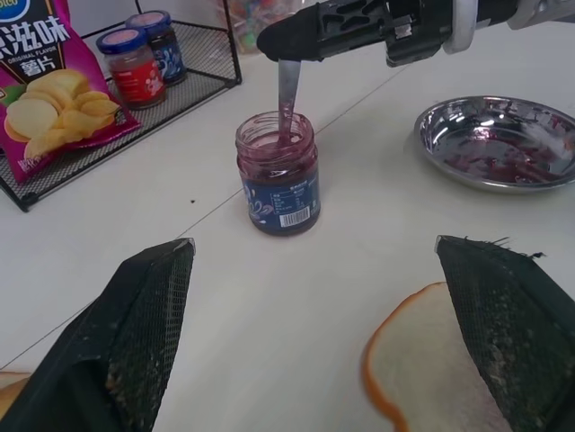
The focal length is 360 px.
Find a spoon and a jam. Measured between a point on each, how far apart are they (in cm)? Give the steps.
Spoon: at (287, 100), depth ≈ 23.5 cm
Jam: at (279, 175), depth ≈ 23.4 cm
Offset across the image ≈ 5.1 cm
Depth offset = 23.5 - 23.4 = 0.1 cm
Total distance = √(offset across the image² + depth offset²) = √(5.1² + 0.1²) = 5.1 cm
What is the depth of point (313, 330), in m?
0.219
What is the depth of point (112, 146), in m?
0.396
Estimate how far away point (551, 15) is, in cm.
19.0
